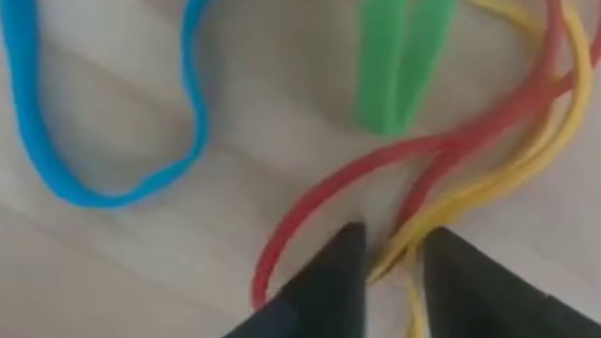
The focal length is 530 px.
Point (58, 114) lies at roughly 0.074 metres from the camera.
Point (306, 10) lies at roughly 0.071 metres from the camera.
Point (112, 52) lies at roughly 0.071 metres from the camera.
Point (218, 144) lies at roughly 0.073 metres from the camera.
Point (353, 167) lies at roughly 0.081 metres from the camera.
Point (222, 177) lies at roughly 0.075 metres from the camera.
